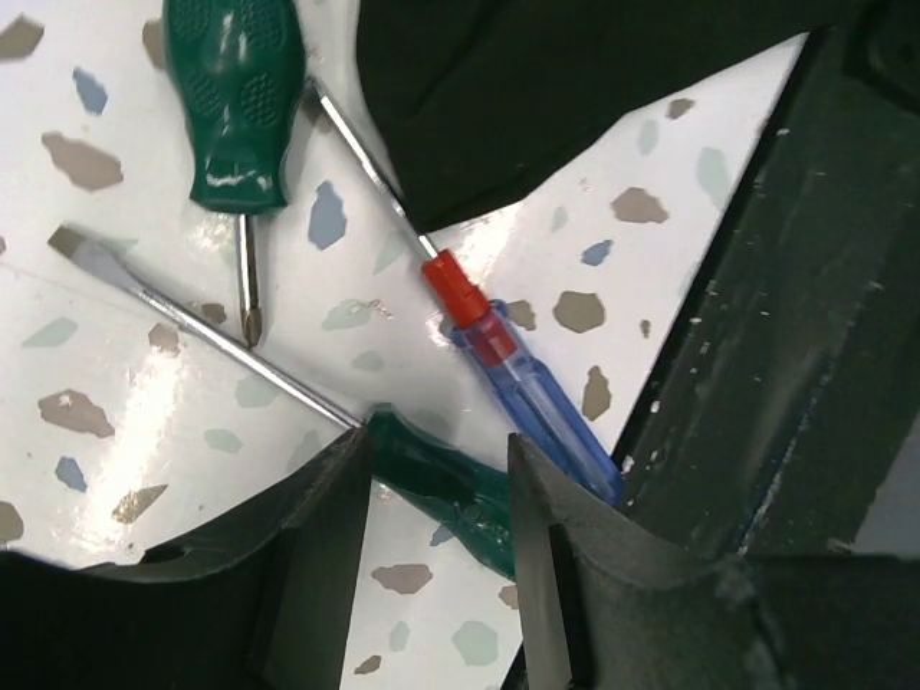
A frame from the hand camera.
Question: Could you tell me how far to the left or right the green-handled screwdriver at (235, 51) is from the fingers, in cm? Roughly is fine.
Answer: 5 cm to the left

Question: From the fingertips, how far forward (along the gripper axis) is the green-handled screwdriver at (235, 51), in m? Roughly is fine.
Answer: 0.06 m

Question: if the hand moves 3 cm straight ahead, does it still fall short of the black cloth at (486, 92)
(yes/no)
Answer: yes

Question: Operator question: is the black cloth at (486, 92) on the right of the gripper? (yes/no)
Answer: yes

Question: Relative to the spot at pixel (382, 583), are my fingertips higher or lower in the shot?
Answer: higher

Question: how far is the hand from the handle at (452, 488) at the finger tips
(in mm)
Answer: 26 mm

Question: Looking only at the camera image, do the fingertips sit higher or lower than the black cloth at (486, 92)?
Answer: lower

